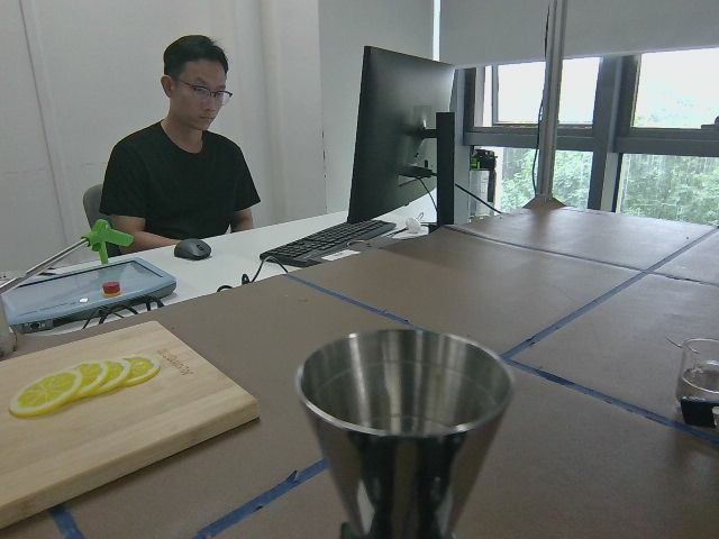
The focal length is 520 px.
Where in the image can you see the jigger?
(406,414)

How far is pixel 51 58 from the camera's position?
7.088 feet

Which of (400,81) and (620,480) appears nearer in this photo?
(620,480)

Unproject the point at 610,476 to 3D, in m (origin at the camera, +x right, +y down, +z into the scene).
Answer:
(0.178, 0.146, 0.371)

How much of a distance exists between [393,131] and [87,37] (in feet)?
6.15

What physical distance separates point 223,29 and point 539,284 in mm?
2329

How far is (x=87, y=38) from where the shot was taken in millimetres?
2237

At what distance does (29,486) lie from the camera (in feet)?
1.14

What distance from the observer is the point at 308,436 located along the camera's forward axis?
1.393 feet

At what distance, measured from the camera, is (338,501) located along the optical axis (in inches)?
13.98

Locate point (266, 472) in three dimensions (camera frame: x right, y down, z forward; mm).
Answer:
(-69, 147, 384)

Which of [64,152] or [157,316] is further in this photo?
[64,152]

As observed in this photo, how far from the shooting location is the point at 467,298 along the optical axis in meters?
0.72

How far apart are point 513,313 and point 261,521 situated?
0.42m

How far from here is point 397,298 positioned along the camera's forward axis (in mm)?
722

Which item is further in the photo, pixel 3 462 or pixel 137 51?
pixel 137 51

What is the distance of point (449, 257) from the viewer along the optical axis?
0.90 m

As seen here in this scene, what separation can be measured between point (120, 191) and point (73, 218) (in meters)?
0.95
